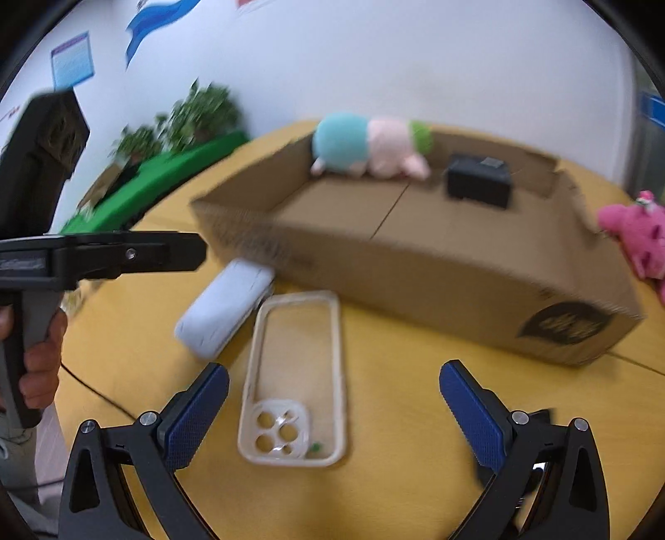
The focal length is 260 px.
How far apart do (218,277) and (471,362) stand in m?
0.26

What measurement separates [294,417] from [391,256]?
0.13 m

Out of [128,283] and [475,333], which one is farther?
[128,283]

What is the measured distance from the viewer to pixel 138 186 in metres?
0.81

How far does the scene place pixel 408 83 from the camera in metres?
0.61

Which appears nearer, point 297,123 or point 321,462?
point 321,462

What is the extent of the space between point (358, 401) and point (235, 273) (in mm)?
176

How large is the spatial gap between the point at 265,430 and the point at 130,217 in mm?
1021

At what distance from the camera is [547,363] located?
154 millimetres

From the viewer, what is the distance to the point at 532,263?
0.733 ft

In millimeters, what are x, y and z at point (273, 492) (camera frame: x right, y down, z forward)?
(-42, 142, 131)

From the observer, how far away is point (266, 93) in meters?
0.85

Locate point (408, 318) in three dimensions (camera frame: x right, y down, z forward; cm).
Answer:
(6.2, 2.6, 20.5)

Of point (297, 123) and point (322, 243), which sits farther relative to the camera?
point (297, 123)

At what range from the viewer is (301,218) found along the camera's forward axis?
0.33 metres

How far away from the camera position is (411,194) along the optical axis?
342 millimetres

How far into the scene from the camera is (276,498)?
127 mm
